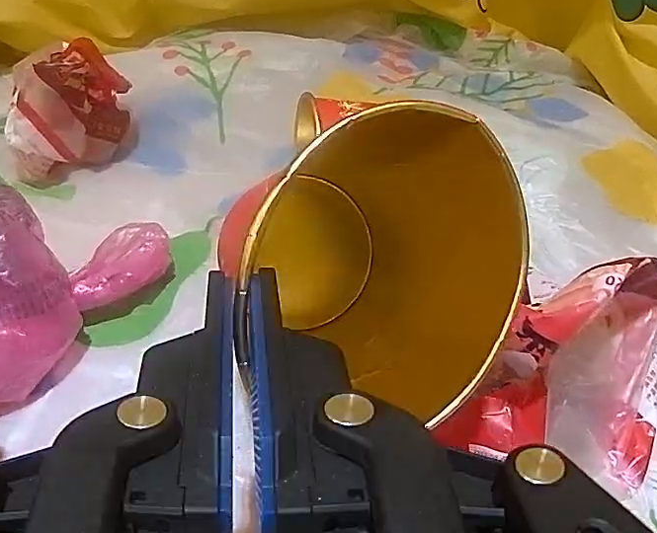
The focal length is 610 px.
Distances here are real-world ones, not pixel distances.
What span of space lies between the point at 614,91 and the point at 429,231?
328 millimetres

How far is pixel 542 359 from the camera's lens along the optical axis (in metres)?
0.179

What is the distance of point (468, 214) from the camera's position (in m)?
0.148

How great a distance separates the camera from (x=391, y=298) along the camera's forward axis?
0.170 m

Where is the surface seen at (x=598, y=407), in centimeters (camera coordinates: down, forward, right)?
(5.2, 19.5, 9.4)

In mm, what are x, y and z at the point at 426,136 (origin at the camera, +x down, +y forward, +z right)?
(-29, 138, 23)

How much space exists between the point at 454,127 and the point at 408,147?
15mm

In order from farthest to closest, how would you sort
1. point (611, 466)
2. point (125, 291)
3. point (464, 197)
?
point (125, 291)
point (611, 466)
point (464, 197)

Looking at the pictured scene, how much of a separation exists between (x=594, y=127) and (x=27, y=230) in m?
0.348

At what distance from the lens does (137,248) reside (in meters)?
0.246

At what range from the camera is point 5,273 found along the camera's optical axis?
0.200m

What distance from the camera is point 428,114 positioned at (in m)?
0.128

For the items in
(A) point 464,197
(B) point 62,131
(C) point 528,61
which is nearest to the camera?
(A) point 464,197

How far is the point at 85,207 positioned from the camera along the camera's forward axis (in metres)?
0.310

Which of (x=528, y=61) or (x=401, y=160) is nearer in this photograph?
(x=401, y=160)

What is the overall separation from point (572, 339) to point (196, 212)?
205 millimetres

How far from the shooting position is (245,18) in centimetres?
44.6

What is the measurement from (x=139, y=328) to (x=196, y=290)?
0.106ft

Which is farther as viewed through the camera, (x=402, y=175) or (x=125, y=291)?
(x=125, y=291)

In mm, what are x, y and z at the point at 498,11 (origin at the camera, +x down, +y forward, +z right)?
(-199, 450, 143)

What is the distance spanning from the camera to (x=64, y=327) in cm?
22.1

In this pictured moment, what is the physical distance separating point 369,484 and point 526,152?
0.303m

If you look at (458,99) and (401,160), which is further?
(458,99)
